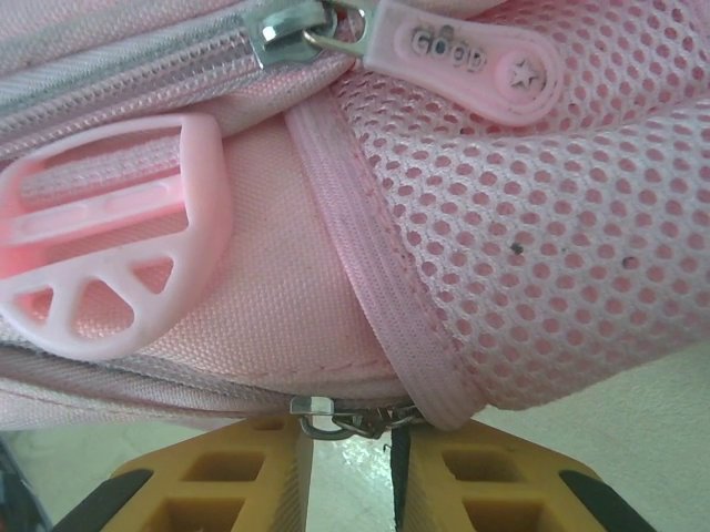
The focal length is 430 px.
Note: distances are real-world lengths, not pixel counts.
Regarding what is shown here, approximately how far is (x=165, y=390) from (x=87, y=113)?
4.2cm

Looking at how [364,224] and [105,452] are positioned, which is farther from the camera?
[105,452]

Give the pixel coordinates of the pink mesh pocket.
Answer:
(555,222)

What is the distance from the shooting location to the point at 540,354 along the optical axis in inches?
2.40

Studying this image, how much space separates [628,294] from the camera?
0.200 ft

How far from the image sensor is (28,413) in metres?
0.065

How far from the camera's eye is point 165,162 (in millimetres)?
60

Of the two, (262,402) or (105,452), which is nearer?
(262,402)

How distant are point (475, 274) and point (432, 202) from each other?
0.042 feet

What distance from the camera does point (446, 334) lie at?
0.061 m

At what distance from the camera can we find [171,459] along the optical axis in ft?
0.219

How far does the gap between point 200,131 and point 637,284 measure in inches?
2.58

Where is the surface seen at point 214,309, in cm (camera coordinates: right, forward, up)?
(-2.0, 6.1, -0.6)

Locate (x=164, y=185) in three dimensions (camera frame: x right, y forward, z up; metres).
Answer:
(-0.026, 0.059, 0.011)

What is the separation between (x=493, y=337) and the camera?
6.0cm

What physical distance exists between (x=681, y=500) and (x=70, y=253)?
0.538 ft

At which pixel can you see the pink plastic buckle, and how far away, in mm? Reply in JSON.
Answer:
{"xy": [112, 267], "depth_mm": 56}

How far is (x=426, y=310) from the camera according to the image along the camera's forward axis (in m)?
0.061
